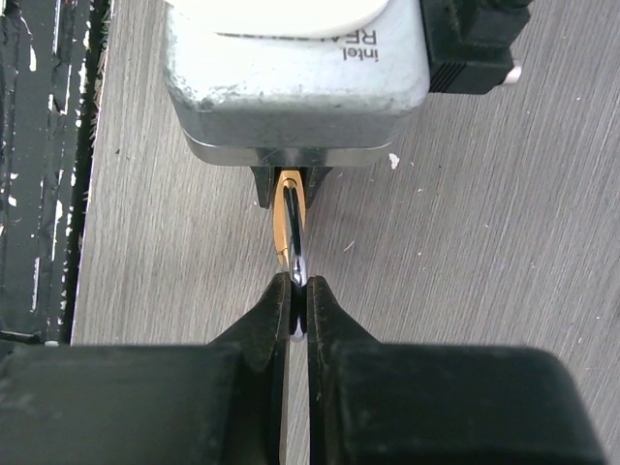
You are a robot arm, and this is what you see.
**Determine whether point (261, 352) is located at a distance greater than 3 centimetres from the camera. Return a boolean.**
True

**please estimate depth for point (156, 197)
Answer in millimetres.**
Maybe 247 millimetres.

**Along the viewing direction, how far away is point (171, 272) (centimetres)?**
Approximately 25.8 centimetres.

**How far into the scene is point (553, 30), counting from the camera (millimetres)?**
About 238 millimetres from the camera.

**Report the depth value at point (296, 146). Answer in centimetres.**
Roughly 7.4 centimetres.

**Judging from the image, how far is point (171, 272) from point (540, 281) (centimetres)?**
Somewhere around 26.2 centimetres.

